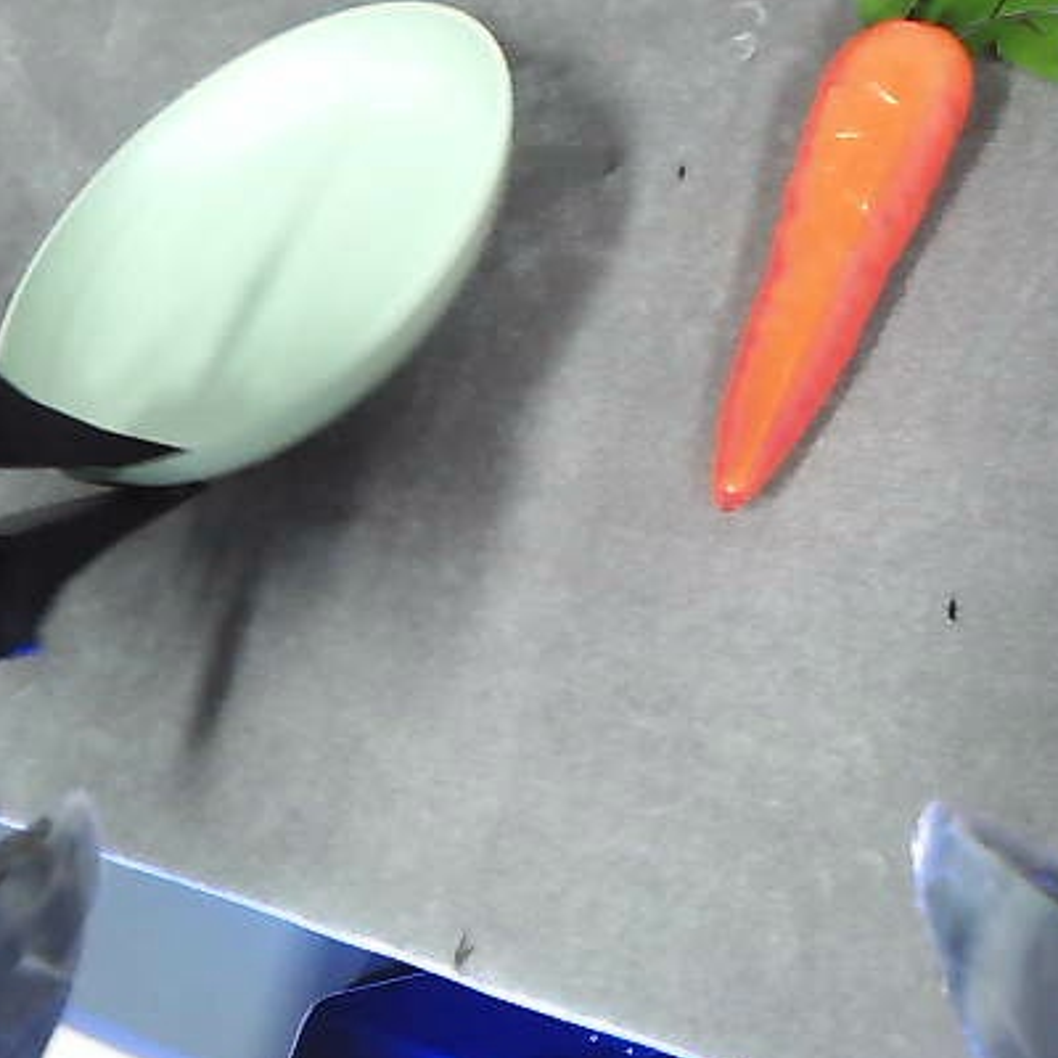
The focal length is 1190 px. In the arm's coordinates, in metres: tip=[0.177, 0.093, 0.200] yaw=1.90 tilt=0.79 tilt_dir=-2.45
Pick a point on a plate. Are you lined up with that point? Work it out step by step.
Plate: pixel (273, 228)
Spot straight below the gripper: (759, 958)
Error right in the picture ~ -0.147 m
Error up in the picture ~ 0.240 m
Picture right, in the arm's axes = (cos(yaw), sin(yaw)) = (cos(1.90), sin(1.90)) = (-0.323, 0.946)
Picture up, in the arm's axes = (-sin(yaw), cos(yaw)) = (-0.946, -0.323)
Move = error right * picture right + error up * picture up = -0.147 * (-0.323, 0.946) + 0.240 * (-0.946, -0.323) = (-0.180, -0.217) m
Target = tip + move = (0.177, 0.093) + (-0.180, -0.217) = (-0.003, -0.124) m
Distance to move = sqrt((-0.180)**2 + (-0.217)**2) = 0.282 m
Lined up (within 0.02 m)? 0.282 >= 0.02, so no
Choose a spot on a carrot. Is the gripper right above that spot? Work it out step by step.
Carrot: pixel (842, 239)
Spot straight below the gripper: (759, 958)
Error right in the picture ~ 0.039 m
Error up in the picture ~ 0.181 m
Picture right, in the arm's axes = (cos(yaw), sin(yaw)) = (cos(1.90), sin(1.90)) = (-0.323, 0.946)
Picture up, in the arm's axes = (-sin(yaw), cos(yaw)) = (-0.946, -0.323)
Move = error right * picture right + error up * picture up = 0.039 * (-0.323, 0.946) + 0.181 * (-0.946, -0.323) = (-0.184, -0.022) m
Target = tip + move = (0.177, 0.093) + (-0.184, -0.022) = (-0.007, 0.071) m
Distance to move = sqrt((-0.184)**2 + (-0.022)**2) = 0.185 m
Lined up (within 0.02 m)? 0.185 >= 0.02, so no
